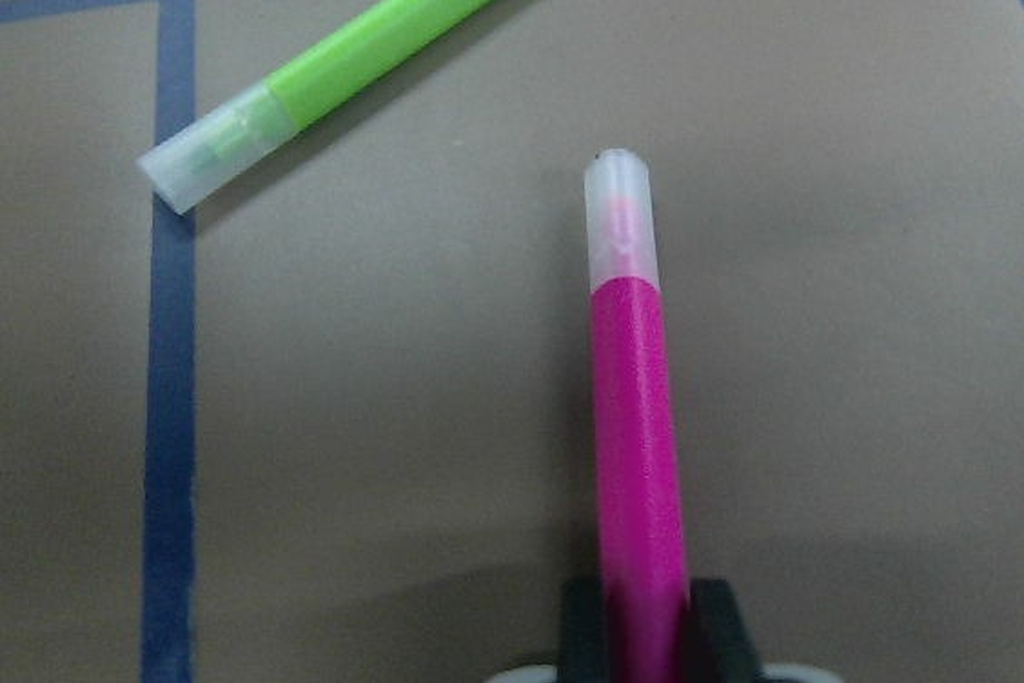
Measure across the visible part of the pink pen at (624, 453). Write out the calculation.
Real span ≈ 1.5 cm
Edge pixels: (597, 456), (675, 450)
Span in pixels = √((675 - 597)² + (456 - 450)²) = 78 px
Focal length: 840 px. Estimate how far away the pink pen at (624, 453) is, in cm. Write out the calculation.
Depth = focal length · real span / span in pixels = 840 · 1.5 / 78 = 16.2 cm
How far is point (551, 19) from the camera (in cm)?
23.9
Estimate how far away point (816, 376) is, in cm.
18.4
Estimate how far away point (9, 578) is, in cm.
16.4
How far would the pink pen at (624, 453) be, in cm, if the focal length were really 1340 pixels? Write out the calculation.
Depth = focal length · real span / span in pixels = 1340 · 1.5 / 78 = 25.8 cm
